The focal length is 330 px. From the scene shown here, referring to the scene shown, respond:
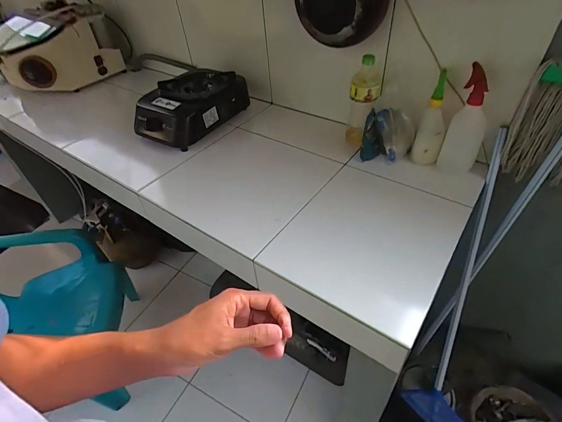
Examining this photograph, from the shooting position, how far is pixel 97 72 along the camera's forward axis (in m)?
1.41

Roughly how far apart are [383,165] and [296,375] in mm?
893

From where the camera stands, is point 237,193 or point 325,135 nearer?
point 325,135

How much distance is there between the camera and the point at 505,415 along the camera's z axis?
3.455 ft

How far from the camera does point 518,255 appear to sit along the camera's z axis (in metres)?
0.89

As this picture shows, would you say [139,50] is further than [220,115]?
Yes

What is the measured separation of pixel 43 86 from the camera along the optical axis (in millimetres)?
1246

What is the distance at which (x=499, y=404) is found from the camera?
3.527 feet

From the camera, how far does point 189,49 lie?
3.915 feet

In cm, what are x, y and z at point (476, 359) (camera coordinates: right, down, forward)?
(76.0, 57.4, 127.0)

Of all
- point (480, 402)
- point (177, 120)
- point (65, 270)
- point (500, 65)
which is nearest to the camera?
point (500, 65)

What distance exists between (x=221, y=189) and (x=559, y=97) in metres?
1.00

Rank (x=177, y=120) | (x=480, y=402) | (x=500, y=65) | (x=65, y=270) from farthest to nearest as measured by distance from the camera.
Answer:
1. (x=65, y=270)
2. (x=480, y=402)
3. (x=177, y=120)
4. (x=500, y=65)

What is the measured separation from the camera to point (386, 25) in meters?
0.81

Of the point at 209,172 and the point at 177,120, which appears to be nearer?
the point at 177,120

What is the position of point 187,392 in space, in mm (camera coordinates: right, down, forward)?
(-364, 706, 1272)

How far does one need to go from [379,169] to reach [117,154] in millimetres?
1153

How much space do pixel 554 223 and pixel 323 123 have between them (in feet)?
2.21

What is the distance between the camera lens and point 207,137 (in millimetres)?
1043

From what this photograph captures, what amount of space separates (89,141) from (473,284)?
1571mm

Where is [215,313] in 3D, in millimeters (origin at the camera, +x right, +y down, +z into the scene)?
(-66, 102, 325)

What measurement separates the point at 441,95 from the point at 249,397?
1.22 m

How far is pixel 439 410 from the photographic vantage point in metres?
0.98
